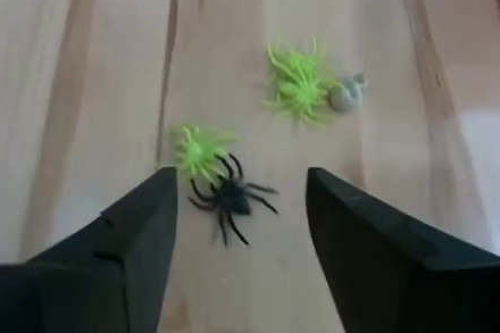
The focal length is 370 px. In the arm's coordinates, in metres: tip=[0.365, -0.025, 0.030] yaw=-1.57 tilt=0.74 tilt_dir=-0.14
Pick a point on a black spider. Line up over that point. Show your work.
Black spider: pixel (227, 198)
Where the gripper would land: (230, 205)
Gap right in the picture ~ -0.001 m
Gap up in the picture ~ 0.003 m
Picture right, in the arm's axes = (cos(yaw), sin(yaw)) = (cos(-1.57), sin(-1.57)) = (0.001, -1.000)
Picture up, in the arm's axes = (-sin(yaw), cos(yaw)) = (1.000, 0.001)
Move = gap right * picture right + gap up * picture up = -0.001 * (0.001, -1.000) + 0.003 * (1.000, 0.001) = (0.003, 0.001) m
Goal = tip + move = (0.365, -0.025) + (0.003, 0.001) = (0.368, -0.024) m
Distance to move = sqrt(0.003**2 + 0.001**2) = 0.003 m
Lined up already (within 0.02 m)? 0.003 < 0.02, so yes
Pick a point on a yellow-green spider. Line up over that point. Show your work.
Yellow-green spider: pixel (201, 148)
Where the gripper would land: (230, 205)
Gap right in the picture ~ -0.012 m
Gap up in the picture ~ 0.022 m
Picture right, in the arm's axes = (cos(yaw), sin(yaw)) = (cos(-1.57), sin(-1.57)) = (0.001, -1.000)
Picture up, in the arm's axes = (-sin(yaw), cos(yaw)) = (1.000, 0.001)
Move = gap right * picture right + gap up * picture up = -0.012 * (0.001, -1.000) + 0.022 * (1.000, 0.001) = (0.022, 0.012) m
Goal = tip + move = (0.365, -0.025) + (0.022, 0.012) = (0.387, -0.013) m
Distance to move = sqrt(0.022**2 + 0.012**2) = 0.025 m
Lined up already (within 0.02 m)? 0.025 >= 0.02, so no
